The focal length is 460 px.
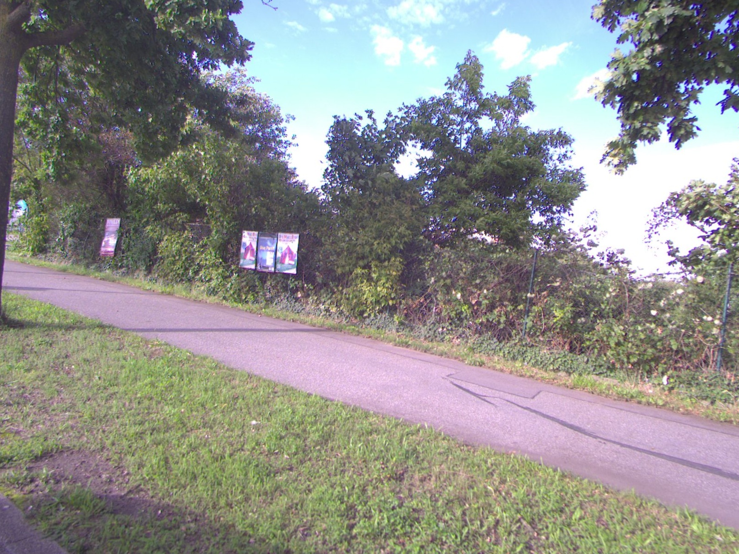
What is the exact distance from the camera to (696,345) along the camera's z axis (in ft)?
20.4

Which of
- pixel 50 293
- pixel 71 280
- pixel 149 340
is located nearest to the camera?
pixel 149 340

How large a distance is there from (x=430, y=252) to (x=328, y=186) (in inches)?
110

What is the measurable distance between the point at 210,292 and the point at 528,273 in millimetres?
7854

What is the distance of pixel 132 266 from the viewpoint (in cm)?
1399

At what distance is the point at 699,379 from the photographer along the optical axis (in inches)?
232

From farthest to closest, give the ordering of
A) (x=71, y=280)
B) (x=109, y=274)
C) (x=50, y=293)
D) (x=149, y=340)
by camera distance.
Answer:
(x=109, y=274) → (x=71, y=280) → (x=50, y=293) → (x=149, y=340)

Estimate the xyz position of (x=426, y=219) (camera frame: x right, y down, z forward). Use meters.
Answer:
(1.24, -1.20, 9.84)

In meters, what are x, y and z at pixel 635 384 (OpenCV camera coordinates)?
(3.78, 1.46, 6.19)

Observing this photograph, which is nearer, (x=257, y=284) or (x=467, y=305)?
(x=467, y=305)

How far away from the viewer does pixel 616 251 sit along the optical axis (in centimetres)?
786

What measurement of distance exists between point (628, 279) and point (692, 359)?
145 centimetres

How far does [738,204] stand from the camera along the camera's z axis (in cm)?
721

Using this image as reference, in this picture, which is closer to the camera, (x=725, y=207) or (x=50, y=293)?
(x=725, y=207)

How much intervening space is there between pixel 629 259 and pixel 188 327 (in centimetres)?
772

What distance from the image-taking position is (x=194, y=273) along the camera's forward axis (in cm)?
1229

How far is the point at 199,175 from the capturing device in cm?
1245

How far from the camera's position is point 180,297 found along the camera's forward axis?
11756mm

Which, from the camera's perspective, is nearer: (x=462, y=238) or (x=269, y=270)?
(x=462, y=238)

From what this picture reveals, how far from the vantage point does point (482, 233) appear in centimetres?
963

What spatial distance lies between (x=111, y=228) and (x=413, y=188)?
409 inches

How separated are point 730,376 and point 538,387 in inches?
96.8

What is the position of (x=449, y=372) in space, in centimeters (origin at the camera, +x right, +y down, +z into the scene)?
(116, 132, 646)
